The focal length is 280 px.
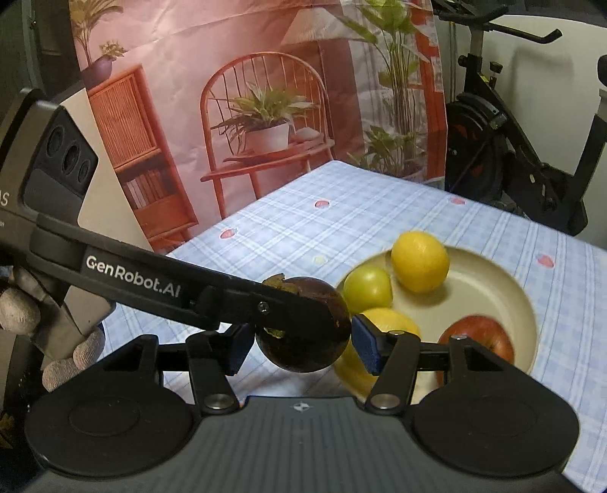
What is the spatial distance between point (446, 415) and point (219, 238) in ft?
1.39

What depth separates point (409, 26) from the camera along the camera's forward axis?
71.7cm

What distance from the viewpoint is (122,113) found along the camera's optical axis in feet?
2.19

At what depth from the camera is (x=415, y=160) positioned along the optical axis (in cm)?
102.0

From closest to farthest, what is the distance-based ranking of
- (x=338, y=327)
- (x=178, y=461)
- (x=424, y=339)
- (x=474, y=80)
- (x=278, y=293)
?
(x=178, y=461), (x=278, y=293), (x=338, y=327), (x=424, y=339), (x=474, y=80)

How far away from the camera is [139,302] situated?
0.09 m

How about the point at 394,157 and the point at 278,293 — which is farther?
the point at 394,157

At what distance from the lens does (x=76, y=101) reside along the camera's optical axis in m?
0.59

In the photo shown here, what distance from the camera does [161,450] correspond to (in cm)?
3.7

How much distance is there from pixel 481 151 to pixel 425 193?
768mm

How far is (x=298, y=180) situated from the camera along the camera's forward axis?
570 mm

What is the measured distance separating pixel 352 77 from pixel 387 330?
34.81 inches

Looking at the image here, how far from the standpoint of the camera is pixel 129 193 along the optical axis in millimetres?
807

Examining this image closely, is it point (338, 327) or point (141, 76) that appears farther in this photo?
point (141, 76)

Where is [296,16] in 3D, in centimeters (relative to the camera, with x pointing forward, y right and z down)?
(64.9, -0.7, -70.5)

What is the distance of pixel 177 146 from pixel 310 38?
0.53 meters

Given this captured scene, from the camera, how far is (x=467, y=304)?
0.760 ft

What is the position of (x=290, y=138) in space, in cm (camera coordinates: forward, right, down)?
(86.8, -2.7, -35.5)

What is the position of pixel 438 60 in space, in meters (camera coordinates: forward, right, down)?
(0.808, 0.532, -0.717)

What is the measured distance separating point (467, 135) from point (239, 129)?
886 millimetres

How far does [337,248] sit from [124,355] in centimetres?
30.5

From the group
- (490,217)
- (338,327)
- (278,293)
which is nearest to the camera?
(278,293)
